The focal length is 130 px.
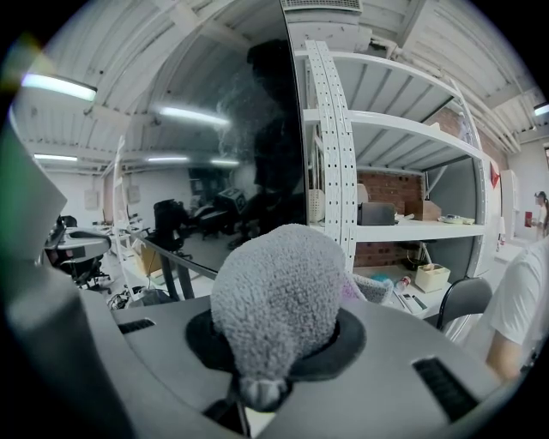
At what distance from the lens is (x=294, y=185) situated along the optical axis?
0.297ft

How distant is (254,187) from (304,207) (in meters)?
0.045

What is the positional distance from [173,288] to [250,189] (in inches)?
34.16

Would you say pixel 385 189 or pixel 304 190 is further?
pixel 385 189

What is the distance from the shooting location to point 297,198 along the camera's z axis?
0.299 ft

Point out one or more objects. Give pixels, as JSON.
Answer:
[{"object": "fluffy grey cloth", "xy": [279, 291]}]

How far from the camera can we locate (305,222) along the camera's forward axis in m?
0.092

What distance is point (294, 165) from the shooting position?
0.088 m

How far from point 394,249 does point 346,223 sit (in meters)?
0.922

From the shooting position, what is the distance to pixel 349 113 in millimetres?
350

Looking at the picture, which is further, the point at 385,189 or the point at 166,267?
the point at 385,189

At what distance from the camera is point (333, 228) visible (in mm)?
398

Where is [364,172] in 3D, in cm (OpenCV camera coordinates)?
(65.8, -36.3, 86.8)

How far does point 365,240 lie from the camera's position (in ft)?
1.229

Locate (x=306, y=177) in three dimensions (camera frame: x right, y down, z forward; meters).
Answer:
(0.020, -0.030, 0.088)

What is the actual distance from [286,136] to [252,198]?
56 mm

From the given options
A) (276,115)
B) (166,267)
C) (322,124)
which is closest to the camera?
(276,115)

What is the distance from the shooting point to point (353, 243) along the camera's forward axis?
0.386 metres
